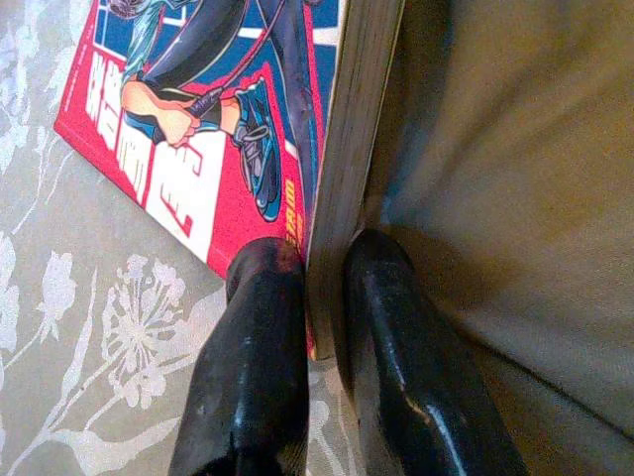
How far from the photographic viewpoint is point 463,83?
0.266 feet

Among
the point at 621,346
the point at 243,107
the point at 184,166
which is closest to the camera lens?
the point at 621,346

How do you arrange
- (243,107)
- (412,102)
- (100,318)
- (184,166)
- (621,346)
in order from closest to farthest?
(621,346) → (412,102) → (243,107) → (184,166) → (100,318)

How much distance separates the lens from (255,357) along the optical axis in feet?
0.193

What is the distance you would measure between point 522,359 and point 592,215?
30 millimetres

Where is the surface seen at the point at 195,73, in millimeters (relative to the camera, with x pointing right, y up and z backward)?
(-38, 52, -127)

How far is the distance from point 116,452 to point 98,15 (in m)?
0.192

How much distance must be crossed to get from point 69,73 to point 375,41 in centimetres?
20.8

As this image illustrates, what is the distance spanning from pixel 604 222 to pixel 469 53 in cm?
4.2

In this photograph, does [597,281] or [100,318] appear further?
[100,318]

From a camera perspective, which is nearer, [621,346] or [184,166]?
[621,346]

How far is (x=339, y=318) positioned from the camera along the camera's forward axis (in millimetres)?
96

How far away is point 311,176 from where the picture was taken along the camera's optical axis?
89 mm

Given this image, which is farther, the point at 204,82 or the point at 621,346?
the point at 204,82

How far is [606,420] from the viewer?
68mm

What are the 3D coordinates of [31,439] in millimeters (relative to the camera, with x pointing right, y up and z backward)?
(-131, -95, -184)

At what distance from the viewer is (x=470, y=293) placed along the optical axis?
83 mm

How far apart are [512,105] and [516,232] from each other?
0.084 feet

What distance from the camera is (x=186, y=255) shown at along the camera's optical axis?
0.410 ft

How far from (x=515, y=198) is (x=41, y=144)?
9.64 inches

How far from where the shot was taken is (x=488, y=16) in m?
0.078

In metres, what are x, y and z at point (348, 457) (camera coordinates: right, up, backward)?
(0.008, -0.051, -0.090)

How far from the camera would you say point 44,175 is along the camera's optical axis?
0.696 ft
